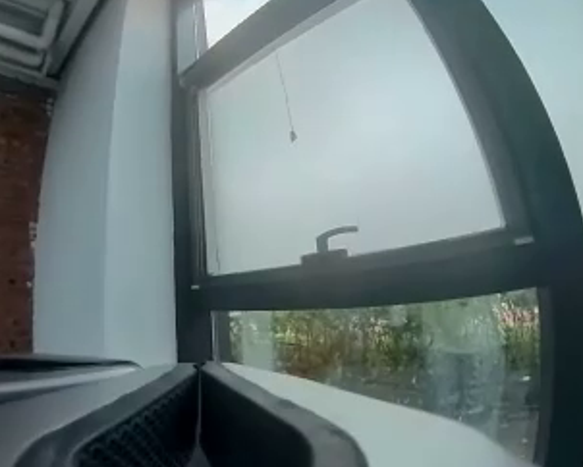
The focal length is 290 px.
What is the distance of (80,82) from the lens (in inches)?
43.52

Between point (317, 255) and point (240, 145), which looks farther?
point (240, 145)

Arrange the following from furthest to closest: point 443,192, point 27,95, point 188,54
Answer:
point 27,95, point 188,54, point 443,192

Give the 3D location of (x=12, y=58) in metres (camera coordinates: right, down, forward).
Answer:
(-1.605, -1.091, 1.049)

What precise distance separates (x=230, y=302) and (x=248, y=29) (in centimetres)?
90.2

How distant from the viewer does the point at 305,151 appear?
77.6cm

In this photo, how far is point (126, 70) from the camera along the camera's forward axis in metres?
0.834

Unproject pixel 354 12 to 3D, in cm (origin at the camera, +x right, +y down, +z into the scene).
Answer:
(21.1, -61.0, 72.4)

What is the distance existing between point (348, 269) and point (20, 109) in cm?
213.8

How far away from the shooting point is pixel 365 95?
2.293 ft

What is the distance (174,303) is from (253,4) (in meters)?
1.157

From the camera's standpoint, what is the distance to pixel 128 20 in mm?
871

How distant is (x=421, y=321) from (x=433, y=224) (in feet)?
0.676

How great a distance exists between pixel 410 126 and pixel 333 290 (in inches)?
15.77

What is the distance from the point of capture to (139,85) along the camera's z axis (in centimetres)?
87.8

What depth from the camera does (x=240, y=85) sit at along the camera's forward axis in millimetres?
935

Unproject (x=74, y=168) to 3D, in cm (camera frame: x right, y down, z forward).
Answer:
(-86.8, -26.7, 94.4)

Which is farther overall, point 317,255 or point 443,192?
point 317,255

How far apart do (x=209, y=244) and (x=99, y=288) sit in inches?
14.55

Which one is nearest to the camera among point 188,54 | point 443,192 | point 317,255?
point 443,192

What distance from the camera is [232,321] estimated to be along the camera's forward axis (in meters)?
0.908

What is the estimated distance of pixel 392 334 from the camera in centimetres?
66.2

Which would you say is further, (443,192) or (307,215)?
(307,215)
